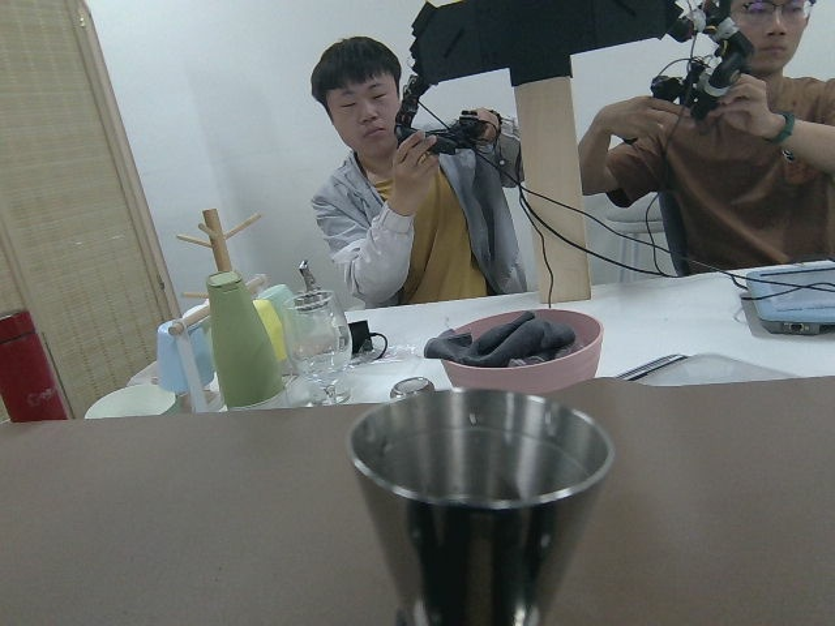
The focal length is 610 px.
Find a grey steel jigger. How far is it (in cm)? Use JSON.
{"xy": [457, 547], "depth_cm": 18.2}
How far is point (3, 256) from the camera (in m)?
1.495
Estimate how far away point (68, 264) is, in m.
1.663
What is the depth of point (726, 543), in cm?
33.5
